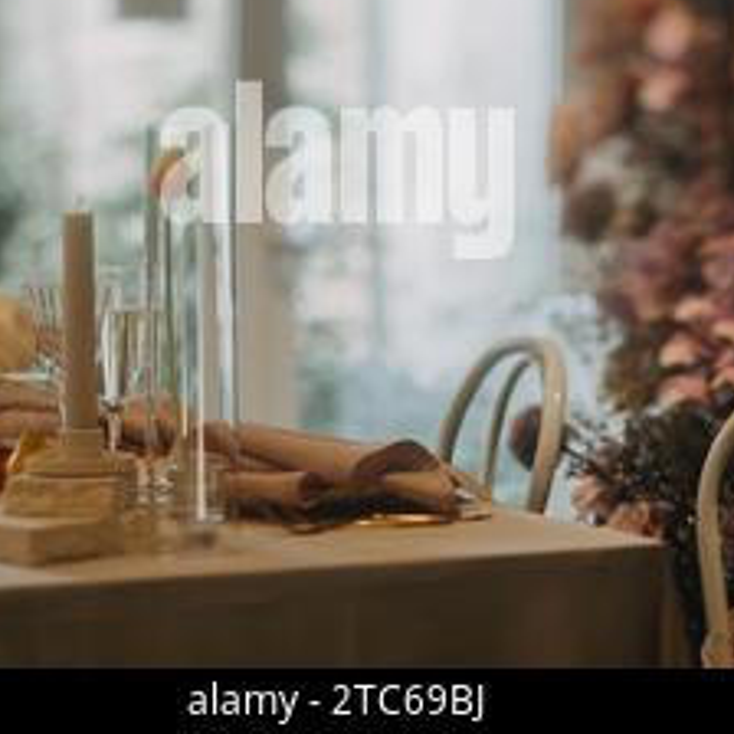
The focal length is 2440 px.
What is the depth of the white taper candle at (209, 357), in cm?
206.4
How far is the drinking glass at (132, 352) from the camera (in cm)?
220.3
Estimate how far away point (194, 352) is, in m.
2.070
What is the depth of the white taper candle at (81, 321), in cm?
200.8
